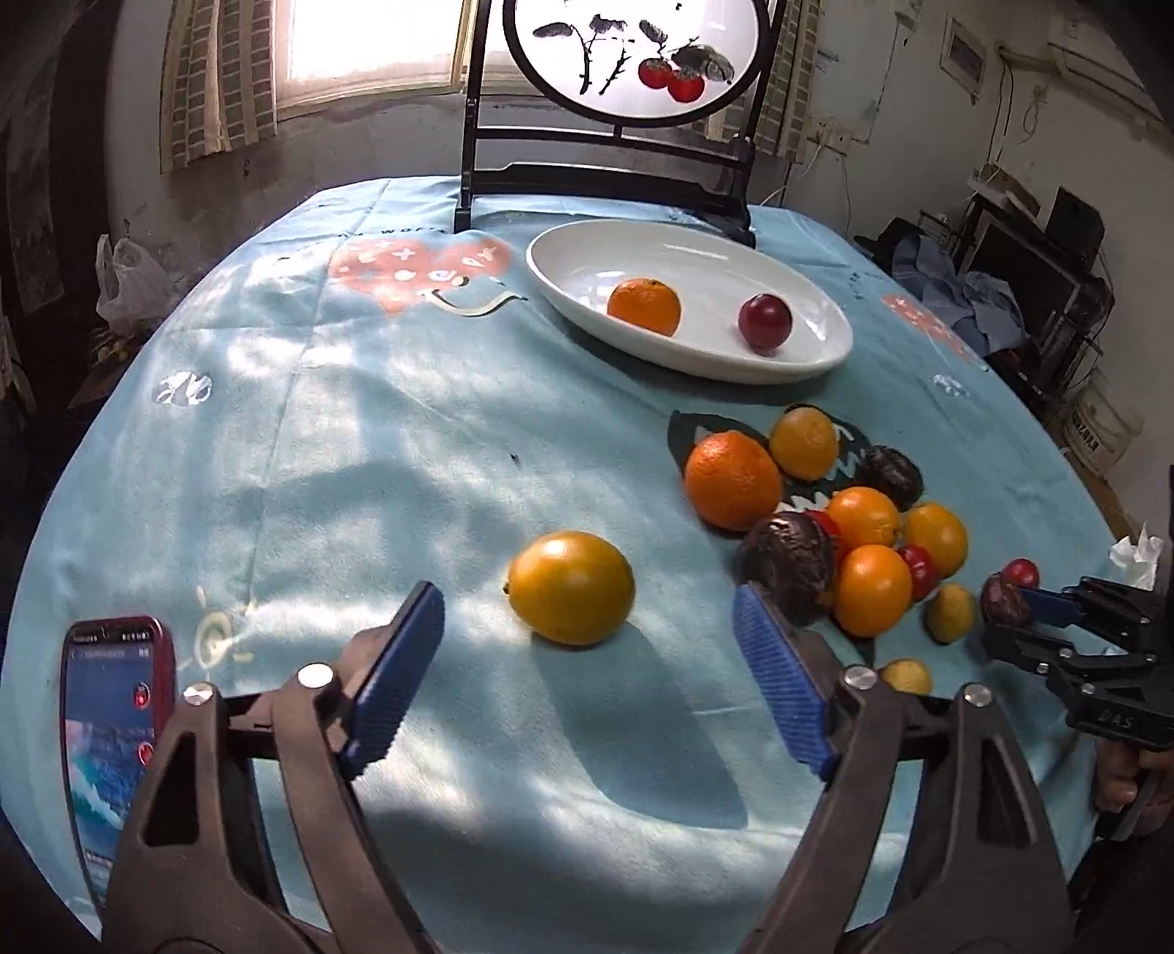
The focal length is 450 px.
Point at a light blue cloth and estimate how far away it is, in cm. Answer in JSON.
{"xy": [331, 456], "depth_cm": 18.6}
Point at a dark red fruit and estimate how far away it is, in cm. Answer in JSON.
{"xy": [765, 323], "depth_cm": 28.0}
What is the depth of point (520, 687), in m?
0.136
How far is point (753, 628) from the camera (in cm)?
9.9
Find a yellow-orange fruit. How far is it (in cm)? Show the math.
Pixel: (571, 588)
Edges: (530, 628), (614, 545)
Span in the image = sqrt((614 - 530)^2 + (628 - 545)^2) = 118 px
Real span ≈ 3.8 cm
Distance from the camera = focal length * real span / span in the image = 450 * 3.8 / 118 = 14.5 cm
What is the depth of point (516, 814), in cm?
10.0
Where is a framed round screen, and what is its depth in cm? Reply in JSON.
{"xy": [610, 177], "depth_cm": 46.7}
